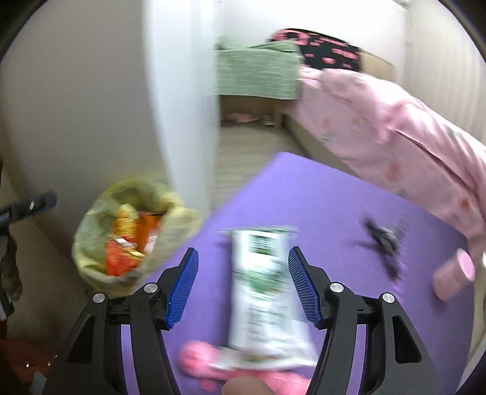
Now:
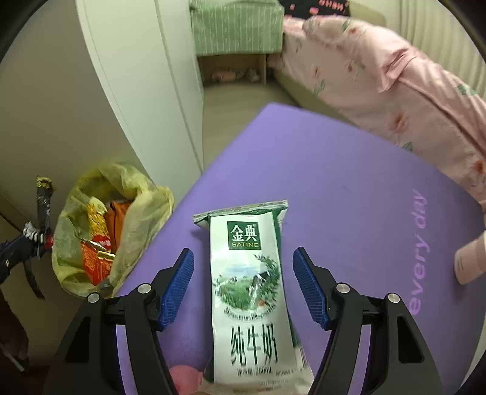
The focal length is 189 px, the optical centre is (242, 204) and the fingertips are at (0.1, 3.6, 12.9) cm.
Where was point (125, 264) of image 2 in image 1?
[158, 259]
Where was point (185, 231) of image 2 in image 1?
[209, 240]
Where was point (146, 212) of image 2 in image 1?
[179, 223]
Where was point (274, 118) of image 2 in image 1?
[287, 164]
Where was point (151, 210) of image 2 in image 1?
[182, 222]
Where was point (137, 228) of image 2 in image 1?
[171, 232]
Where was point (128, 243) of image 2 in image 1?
[161, 243]
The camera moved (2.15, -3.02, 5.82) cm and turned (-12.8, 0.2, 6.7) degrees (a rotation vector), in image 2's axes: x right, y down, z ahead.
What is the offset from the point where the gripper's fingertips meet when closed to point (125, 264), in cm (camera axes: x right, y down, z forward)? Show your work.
Same point in image 1: (158, 259)
Lens distortion: too large to triangulate
Depth by eye ≈ 16.3 cm
Right of the camera ≈ -12.3 cm
Down from the camera ≈ 6.3 cm
From the fingertips = (right, down, depth) - fingertips = (-12.3, 6.3, 16.3) - (0.1, 3.6, 12.9) = (-12.4, 2.7, 3.4) cm
Between the fingers? no
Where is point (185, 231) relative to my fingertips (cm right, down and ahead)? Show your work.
Same point in image 1: (209, 240)
Lens distortion: small
Corrected for the turn = (209, 240) rotated by (12.8, -0.2, -6.7) degrees = (211, 201)
Disparity in y = 201 - 231 = -30 px
Pixels from centre = 201 - 204 = -3 px
Depth = (focal length * move down - pixels from centre * move ahead) / disparity = (189 * (-3.02) - (-3) * 5.82) / (-30) = (-570.78 - (-17.46)) / (-30) = -553.32 / (-30) = 18.4 cm
Right of the camera ≈ -5.8 cm
Down from the camera ≈ 2.7 cm
From the fingertips = (right, down, depth) - fingertips = (-5.8, 2.7, 18.4) - (0.1, 3.6, 12.9) = (-5.9, -0.9, 5.5) cm
Between the fingers? no
